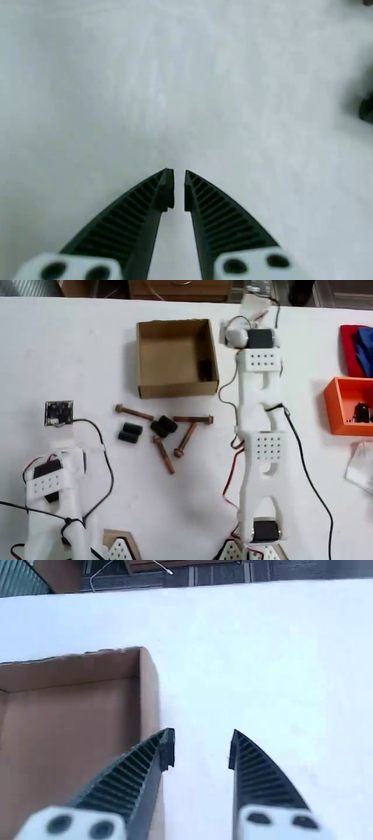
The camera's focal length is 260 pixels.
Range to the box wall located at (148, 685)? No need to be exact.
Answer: About 0.20 m from the camera.
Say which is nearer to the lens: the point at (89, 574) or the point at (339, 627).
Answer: The closer one is the point at (339, 627).
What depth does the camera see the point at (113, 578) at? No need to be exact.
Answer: Approximately 1.15 m.
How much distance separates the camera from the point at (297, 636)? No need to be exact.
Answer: 0.24 m, roughly.
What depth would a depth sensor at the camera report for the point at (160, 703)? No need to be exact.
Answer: I'd say 0.23 m.
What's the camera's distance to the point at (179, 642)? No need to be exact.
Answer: That's 0.25 m.
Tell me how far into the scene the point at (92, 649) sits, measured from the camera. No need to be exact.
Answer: It's roughly 0.25 m from the lens.
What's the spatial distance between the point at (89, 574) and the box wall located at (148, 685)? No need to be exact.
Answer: Straight line: 1.19 m.
